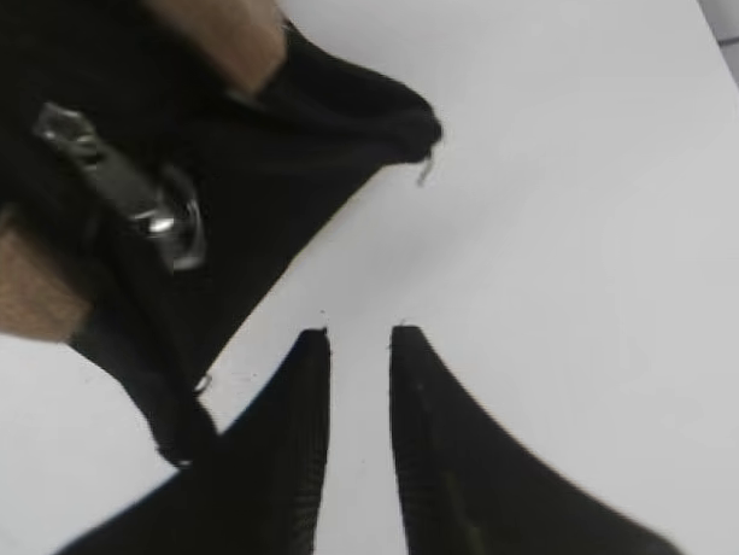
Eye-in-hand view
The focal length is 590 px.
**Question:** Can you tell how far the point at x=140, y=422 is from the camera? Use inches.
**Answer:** 12.0 inches

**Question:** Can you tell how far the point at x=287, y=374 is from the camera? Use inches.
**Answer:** 3.8 inches

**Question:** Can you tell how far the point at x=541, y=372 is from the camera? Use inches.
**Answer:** 13.7 inches

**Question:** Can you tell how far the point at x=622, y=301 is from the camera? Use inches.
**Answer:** 13.7 inches

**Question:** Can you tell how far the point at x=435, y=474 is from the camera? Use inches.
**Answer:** 2.9 inches

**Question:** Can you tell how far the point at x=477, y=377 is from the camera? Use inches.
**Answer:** 13.4 inches

